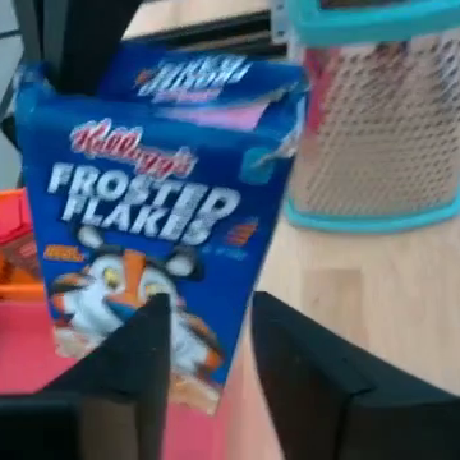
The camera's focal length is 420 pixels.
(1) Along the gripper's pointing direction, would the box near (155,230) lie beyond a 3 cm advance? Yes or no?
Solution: no
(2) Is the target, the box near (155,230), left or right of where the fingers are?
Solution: left
